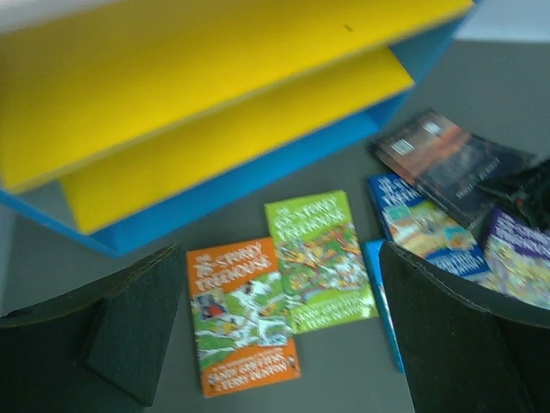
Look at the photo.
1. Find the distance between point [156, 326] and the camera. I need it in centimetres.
Roughly 11.6 centimeters from the viewpoint.
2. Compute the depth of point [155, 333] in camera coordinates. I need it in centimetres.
11.6 centimeters from the camera.
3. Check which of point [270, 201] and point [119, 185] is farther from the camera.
That would be point [270, 201].
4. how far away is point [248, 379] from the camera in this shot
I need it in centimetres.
Its depth is about 44.8 centimeters.
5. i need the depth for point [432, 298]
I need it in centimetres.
9.6 centimeters from the camera.
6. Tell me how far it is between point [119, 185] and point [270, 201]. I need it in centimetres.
The distance is about 24.0 centimeters.
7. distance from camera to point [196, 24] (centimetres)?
Roughly 31.1 centimeters.
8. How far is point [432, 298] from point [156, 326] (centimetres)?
About 9.1 centimeters, straight-line.
